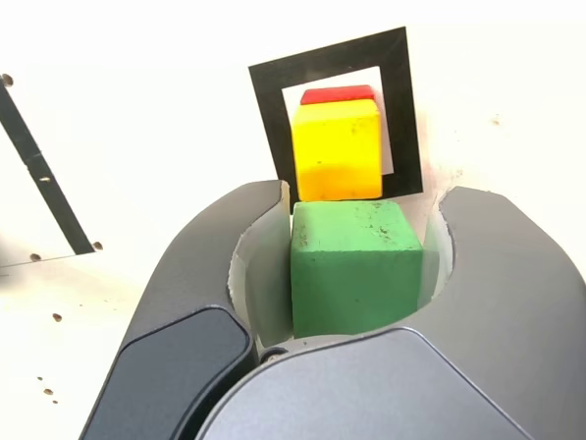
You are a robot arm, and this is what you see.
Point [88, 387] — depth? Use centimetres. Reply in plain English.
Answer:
Approximately 40cm.
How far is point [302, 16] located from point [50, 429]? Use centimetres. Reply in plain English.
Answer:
The distance is about 52cm.
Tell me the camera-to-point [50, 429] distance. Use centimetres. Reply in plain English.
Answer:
Point [50, 429] sits about 45cm away.
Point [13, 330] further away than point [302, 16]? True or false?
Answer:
True
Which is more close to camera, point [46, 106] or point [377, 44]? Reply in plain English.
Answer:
Point [377, 44] sits closer.
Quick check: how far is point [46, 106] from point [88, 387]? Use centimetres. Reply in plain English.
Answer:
Approximately 30cm.
